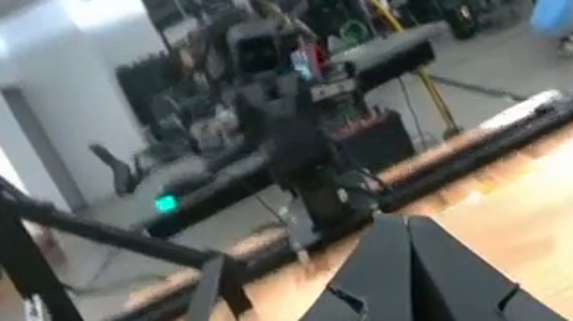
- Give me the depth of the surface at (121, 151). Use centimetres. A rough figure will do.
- Maybe 591cm.
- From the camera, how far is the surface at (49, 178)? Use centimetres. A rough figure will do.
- 596cm.
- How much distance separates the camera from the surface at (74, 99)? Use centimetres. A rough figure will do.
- It's 567cm away.
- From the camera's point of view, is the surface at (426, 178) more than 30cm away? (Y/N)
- Y
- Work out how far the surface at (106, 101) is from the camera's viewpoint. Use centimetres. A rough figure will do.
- Close to 572cm.
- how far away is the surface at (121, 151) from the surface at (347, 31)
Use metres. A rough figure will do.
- 4.67m or so.
